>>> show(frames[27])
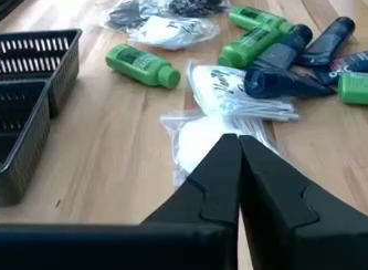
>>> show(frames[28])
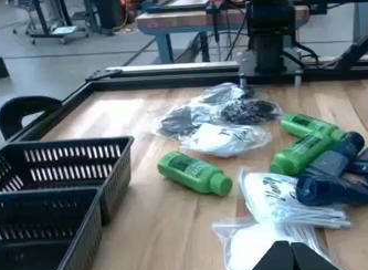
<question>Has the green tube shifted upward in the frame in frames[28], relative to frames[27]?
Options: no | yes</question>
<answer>no</answer>
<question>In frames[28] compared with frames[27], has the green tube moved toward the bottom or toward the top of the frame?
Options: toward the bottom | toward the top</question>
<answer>toward the bottom</answer>
